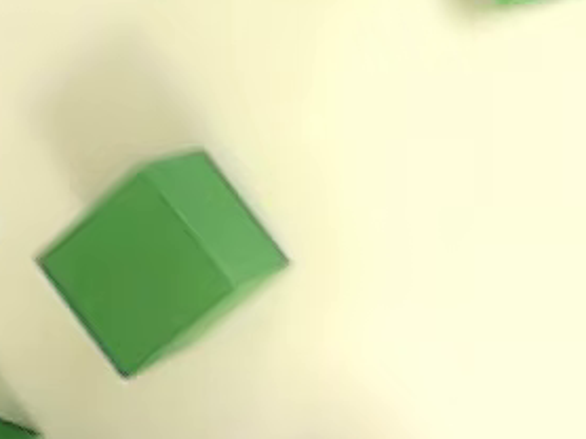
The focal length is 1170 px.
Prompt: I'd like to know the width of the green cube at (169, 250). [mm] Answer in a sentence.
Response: Width-wise, the green cube at (169, 250) comes in at 28 millimetres.

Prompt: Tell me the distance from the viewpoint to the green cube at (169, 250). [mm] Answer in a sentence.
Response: From the lens, the green cube at (169, 250) is about 149 millimetres away.

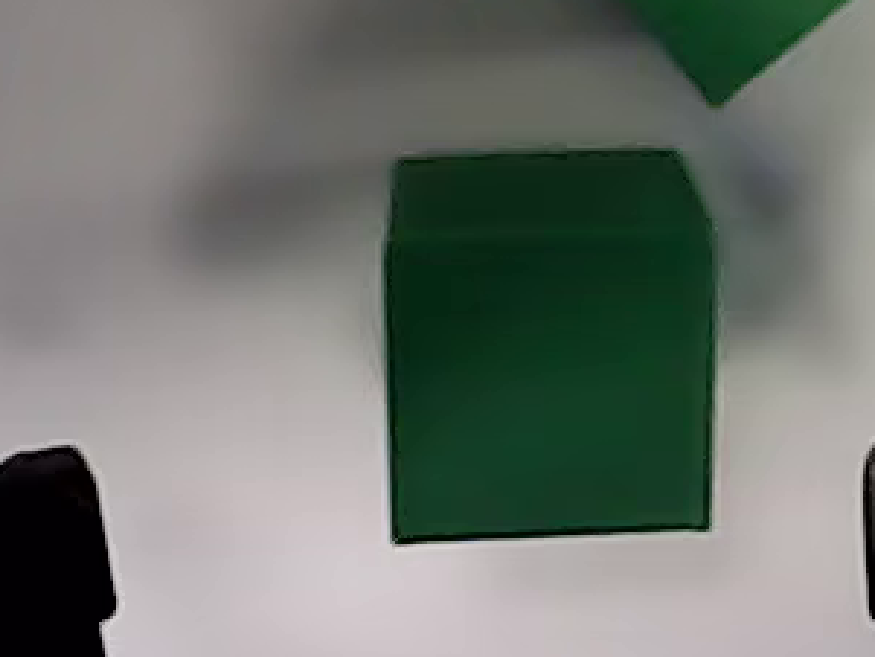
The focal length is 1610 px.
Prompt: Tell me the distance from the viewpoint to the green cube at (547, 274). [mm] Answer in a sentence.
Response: From the lens, the green cube at (547, 274) is about 98 millimetres away.

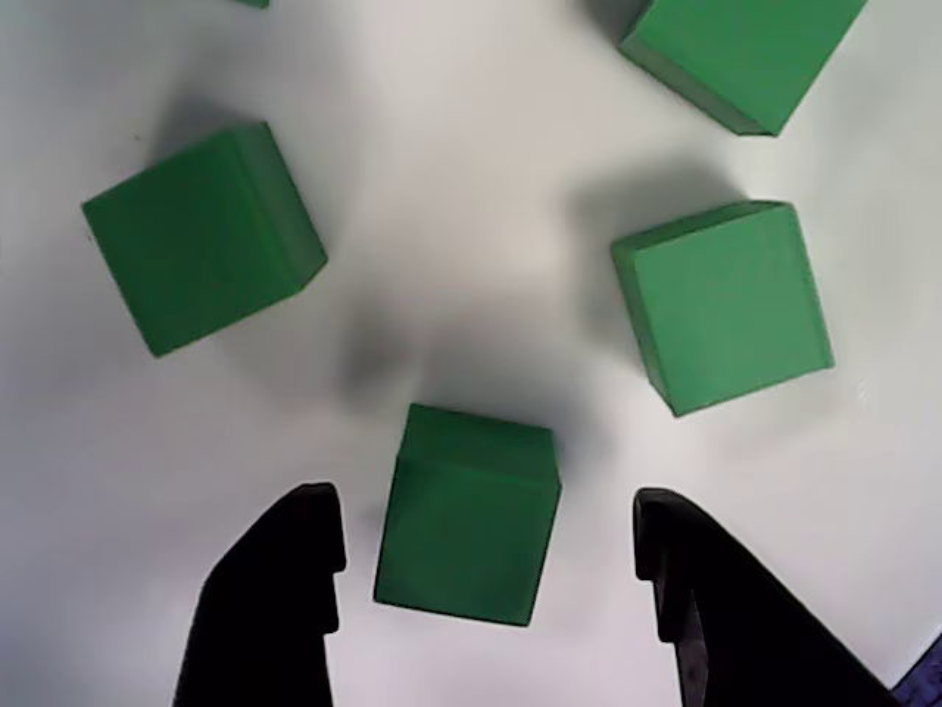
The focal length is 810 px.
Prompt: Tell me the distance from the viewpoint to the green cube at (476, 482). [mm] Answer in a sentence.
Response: From the lens, the green cube at (476, 482) is about 94 millimetres away.

